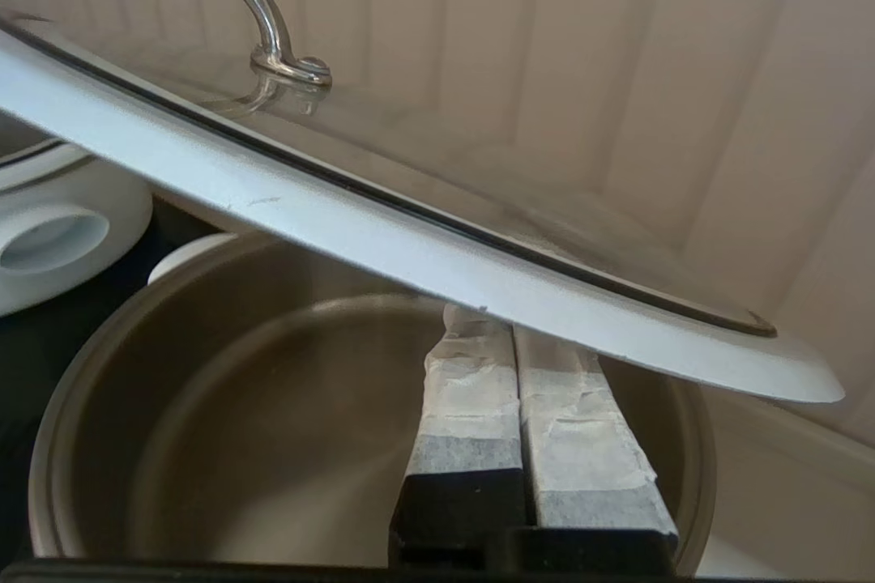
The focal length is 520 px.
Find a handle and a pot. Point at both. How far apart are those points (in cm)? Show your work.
Handle: at (29, 241), depth ~ 40.3 cm
Pot: at (224, 444), depth ~ 32.4 cm
Offset in the image plane ~ 23.1 cm
Depth offset = 40.3 - 32.4 = 7.9 cm
Total distance = sqrt(offset in the image plane**2 + depth offset**2) = sqrt(23.1**2 + 7.9**2) = 24.4 cm
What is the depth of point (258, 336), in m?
0.38
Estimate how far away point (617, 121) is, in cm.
36.3
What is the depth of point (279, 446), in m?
0.33
